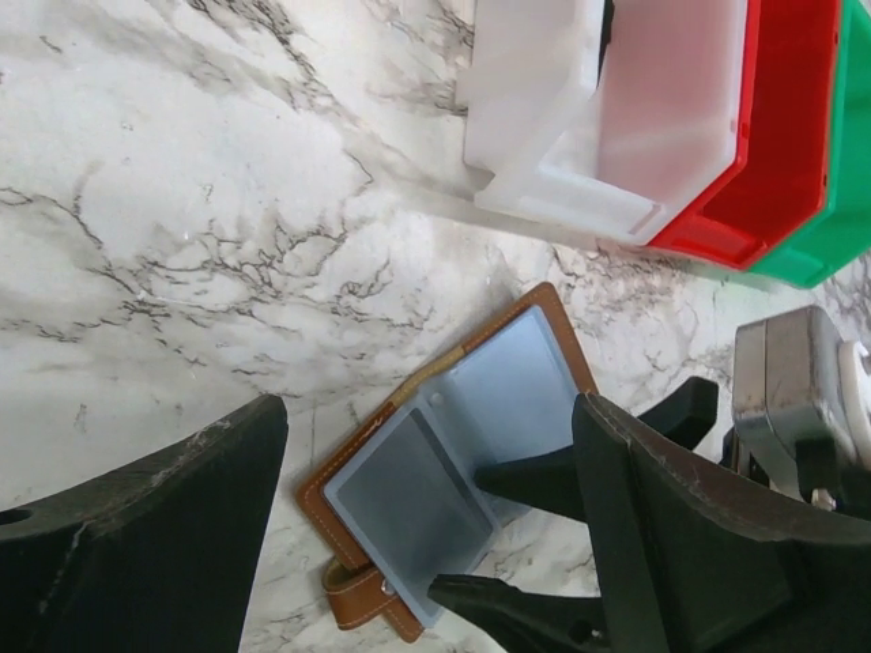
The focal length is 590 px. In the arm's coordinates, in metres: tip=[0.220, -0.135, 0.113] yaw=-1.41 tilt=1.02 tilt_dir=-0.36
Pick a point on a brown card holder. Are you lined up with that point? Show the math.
Brown card holder: at (359, 599)
Where the gripper would land if lowered straight down: (270, 374)
Gap right in the image ≈ 0.035 m
Gap up in the image ≈ -0.098 m
Image right, in the arm's axes = (cos(yaw), sin(yaw)) = (cos(-1.41), sin(-1.41)) = (0.160, -0.987)
Image up, in the arm's axes = (-sin(yaw), cos(yaw)) = (0.987, 0.160)
Move = gap right × image right + gap up × image up = 0.035 × (0.160, -0.987) + (-0.098) × (0.987, 0.160) = (-0.091, -0.050) m
New position = tip + move = (0.220, -0.135) + (-0.091, -0.050) = (0.129, -0.185) m
Distance to move = √((-0.091)² + (-0.050)²) = 0.104 m
Lined up (within 0.02 m)? 0.104 ≥ 0.02, so no
